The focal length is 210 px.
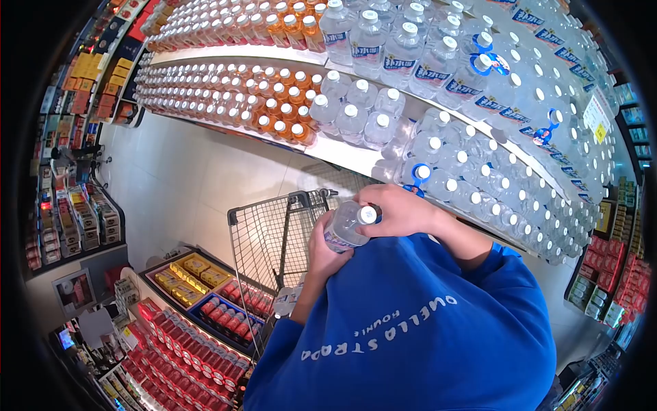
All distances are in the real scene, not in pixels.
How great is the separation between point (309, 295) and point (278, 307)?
0.635 metres

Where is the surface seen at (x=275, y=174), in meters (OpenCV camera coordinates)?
(-0.458, -0.305, 1.535)

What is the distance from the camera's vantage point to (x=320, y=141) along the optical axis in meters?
0.698

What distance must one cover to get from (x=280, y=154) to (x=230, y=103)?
2.802 ft

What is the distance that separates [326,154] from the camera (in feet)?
2.319

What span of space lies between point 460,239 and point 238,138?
5.651 feet

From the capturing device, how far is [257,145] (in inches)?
58.91

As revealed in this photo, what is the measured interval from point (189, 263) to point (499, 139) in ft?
6.815

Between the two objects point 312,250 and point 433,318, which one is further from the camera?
point 312,250

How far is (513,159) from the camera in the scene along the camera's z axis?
1.374 feet

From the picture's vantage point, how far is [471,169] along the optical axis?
511 mm

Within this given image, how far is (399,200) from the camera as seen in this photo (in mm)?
319

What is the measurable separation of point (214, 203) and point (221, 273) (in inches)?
23.61

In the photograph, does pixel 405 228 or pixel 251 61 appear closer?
pixel 405 228

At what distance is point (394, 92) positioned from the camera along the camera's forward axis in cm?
44.2

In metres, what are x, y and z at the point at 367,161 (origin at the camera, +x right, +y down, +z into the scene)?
(0.107, -0.182, 0.697)

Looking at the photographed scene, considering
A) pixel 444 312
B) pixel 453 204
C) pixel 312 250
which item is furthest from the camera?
pixel 453 204

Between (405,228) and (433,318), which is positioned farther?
(405,228)

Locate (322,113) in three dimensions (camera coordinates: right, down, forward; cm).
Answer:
(-3.7, -27.2, 52.1)

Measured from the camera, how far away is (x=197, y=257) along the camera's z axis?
1528 millimetres

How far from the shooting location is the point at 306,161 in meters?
1.462

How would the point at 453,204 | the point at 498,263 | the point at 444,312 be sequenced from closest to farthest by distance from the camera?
the point at 444,312, the point at 498,263, the point at 453,204

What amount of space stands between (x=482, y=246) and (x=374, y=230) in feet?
0.658
